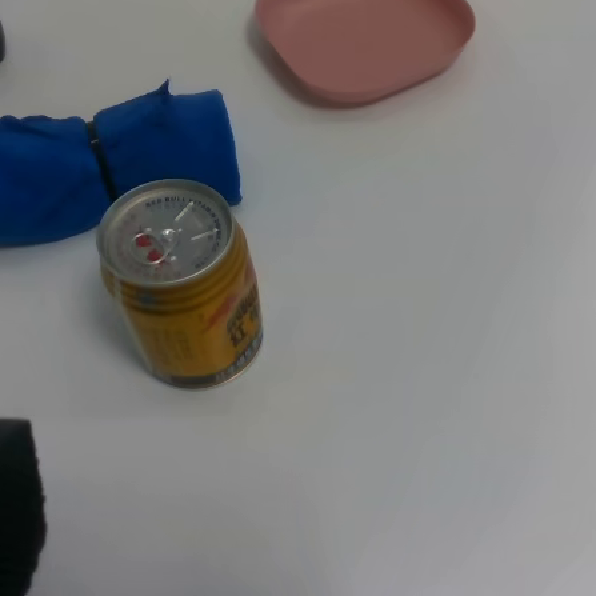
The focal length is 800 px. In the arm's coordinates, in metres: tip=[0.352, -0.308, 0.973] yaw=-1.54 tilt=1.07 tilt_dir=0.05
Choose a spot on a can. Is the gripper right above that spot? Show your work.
Can: at (175, 259)
Spot straight below the gripper: below the image
Offset right in the image ≈ -0.087 m
Offset up in the image ≈ 0.177 m
Image right, in the arm's axes = (cos(yaw), sin(yaw)) = (cos(-1.54), sin(-1.54)) = (0.031, -1.000)
Image up, in the arm's axes = (-sin(yaw), cos(yaw)) = (1.000, 0.031)
Move = offset right × image right + offset up × image up = -0.087 × (0.031, -1.000) + 0.177 × (1.000, 0.031) = (0.174, 0.092) m
Target = tip + move = (0.352, -0.308) + (0.174, 0.092) = (0.526, -0.216) m
Distance to move = √(0.174² + 0.092²) = 0.197 m
Lined up (within 0.02 m)? 0.197 ≥ 0.02, so no
